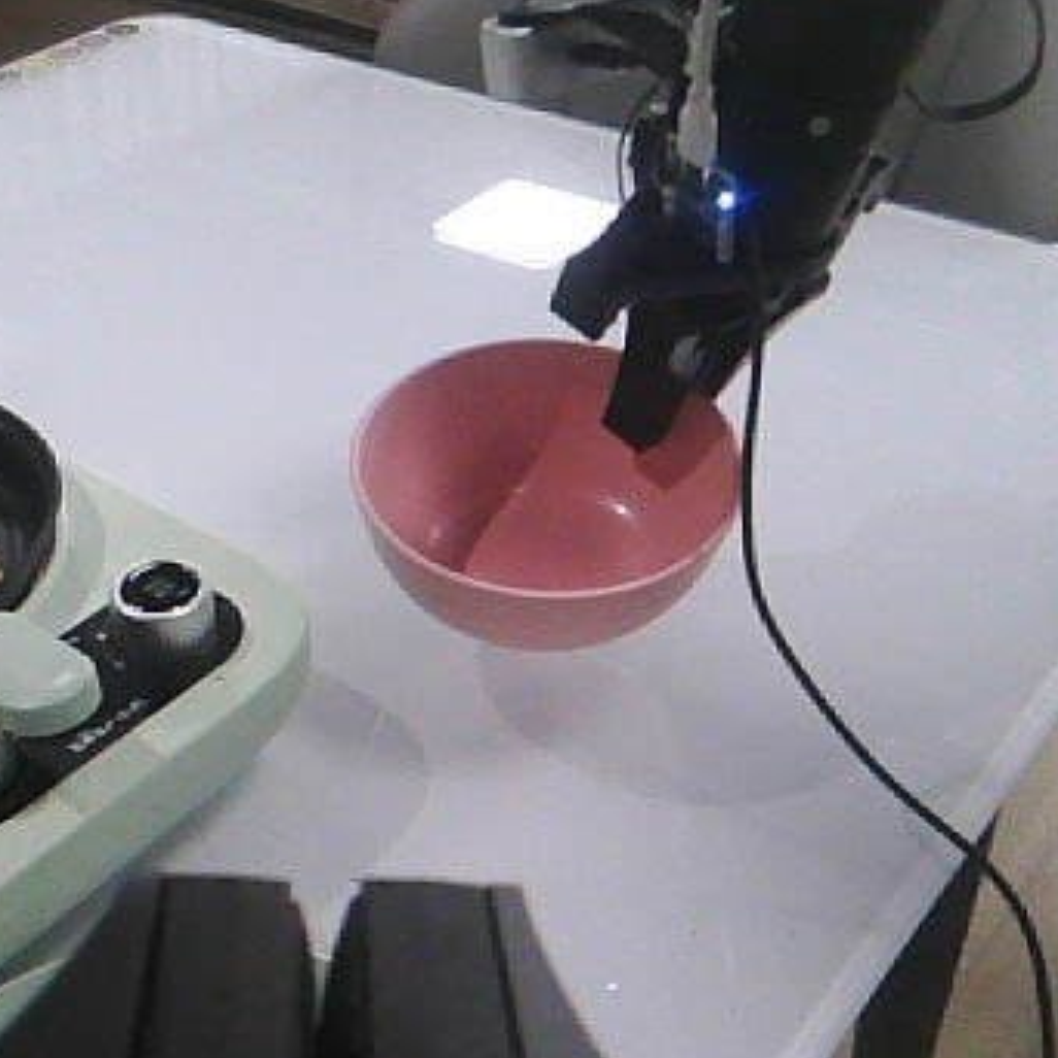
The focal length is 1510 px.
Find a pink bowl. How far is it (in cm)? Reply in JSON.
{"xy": [521, 524], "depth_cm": 58.9}
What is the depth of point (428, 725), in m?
0.548
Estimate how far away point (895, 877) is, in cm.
48.9
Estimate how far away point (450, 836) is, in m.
0.506
